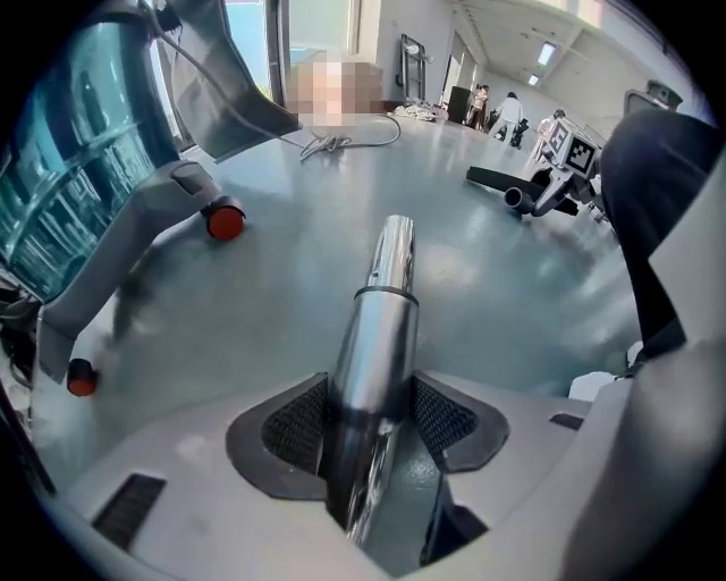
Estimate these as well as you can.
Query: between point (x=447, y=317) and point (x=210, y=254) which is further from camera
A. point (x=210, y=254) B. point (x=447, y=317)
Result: A. point (x=210, y=254)
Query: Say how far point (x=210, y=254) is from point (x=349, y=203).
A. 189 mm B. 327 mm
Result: A. 189 mm
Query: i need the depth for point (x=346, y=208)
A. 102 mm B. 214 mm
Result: B. 214 mm
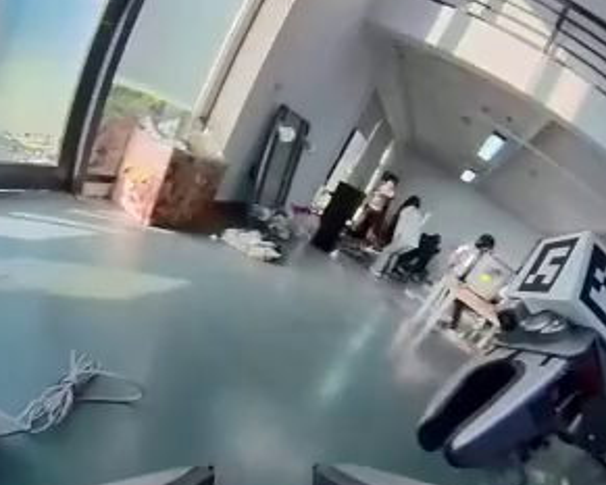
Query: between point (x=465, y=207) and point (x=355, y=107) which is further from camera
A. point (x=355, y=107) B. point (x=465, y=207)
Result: B. point (x=465, y=207)
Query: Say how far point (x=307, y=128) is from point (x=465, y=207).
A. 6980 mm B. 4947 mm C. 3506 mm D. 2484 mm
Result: B. 4947 mm
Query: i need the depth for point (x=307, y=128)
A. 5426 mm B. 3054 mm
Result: B. 3054 mm
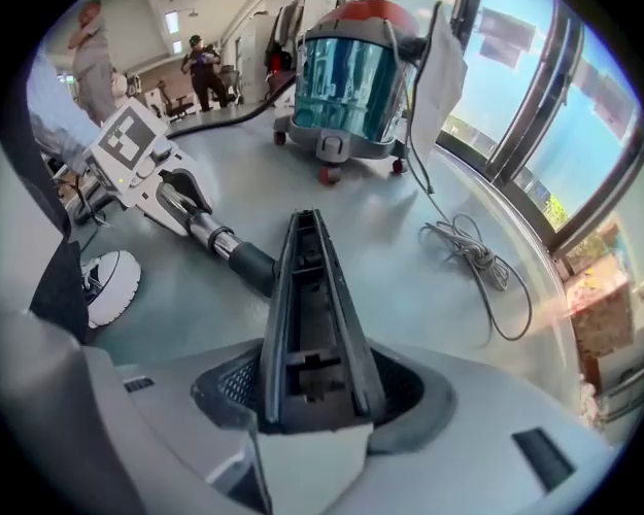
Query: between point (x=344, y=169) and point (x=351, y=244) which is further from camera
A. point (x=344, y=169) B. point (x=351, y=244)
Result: A. point (x=344, y=169)
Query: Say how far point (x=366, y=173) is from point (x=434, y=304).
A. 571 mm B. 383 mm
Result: B. 383 mm
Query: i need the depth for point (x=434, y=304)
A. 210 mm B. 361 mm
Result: A. 210 mm
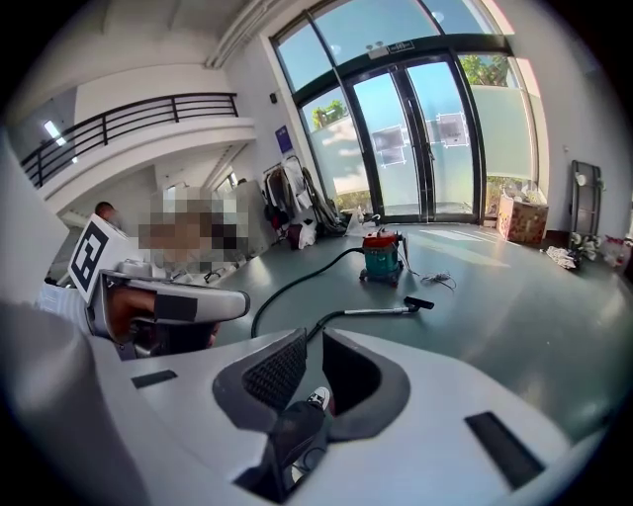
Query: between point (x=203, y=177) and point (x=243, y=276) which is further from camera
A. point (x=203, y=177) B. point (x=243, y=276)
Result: A. point (x=203, y=177)
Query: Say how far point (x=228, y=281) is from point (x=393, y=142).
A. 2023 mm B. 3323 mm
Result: B. 3323 mm
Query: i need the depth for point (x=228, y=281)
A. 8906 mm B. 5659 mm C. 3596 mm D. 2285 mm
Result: D. 2285 mm
